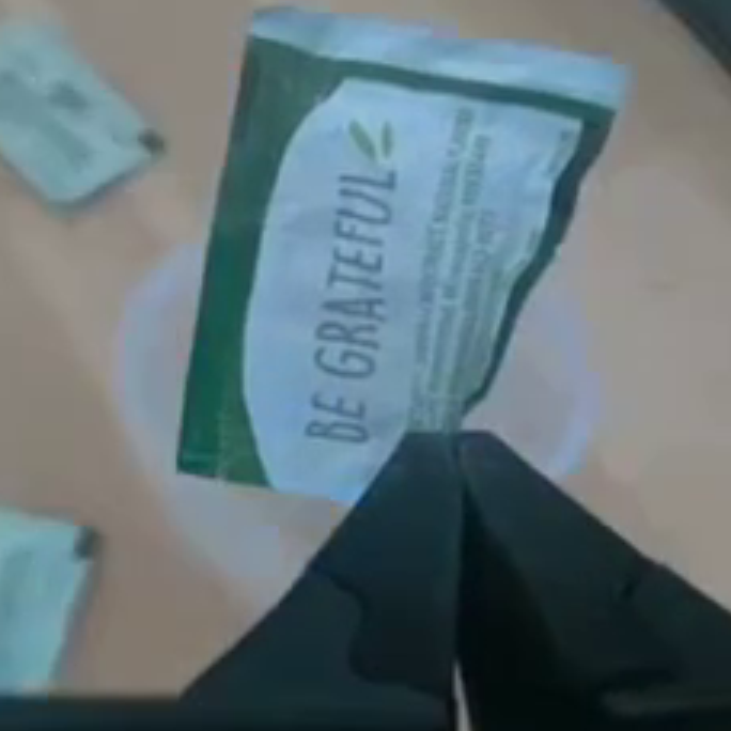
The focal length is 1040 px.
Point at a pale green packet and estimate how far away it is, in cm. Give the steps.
Location: (418, 139)
Edges: (214, 229), (528, 292)
Apparent size = sqrt((528 - 214)^2 + (292 - 229)^2) = 320 px
Actual size ≈ 3.2 cm
Depth = focal length * actual size / apparent size = 1040 * 3.2 / 320 = 10.4 cm
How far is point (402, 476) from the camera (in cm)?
9.2
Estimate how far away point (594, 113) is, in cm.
10.0
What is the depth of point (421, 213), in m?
0.101
